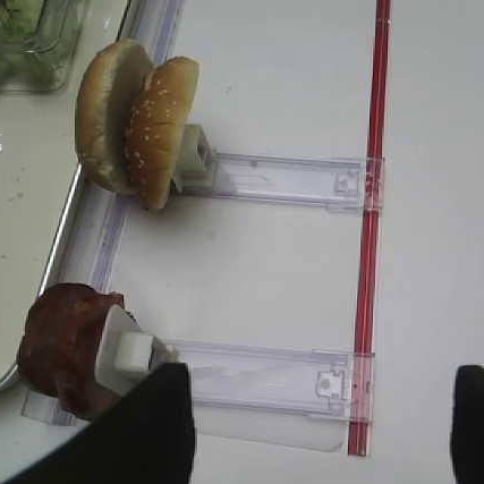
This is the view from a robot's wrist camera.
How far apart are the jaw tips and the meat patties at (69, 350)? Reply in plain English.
The gap is 18.2 centimeters.
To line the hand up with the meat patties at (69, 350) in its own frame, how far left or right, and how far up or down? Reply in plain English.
Shift 11.7 centimeters to the left and 6.2 centimeters down.
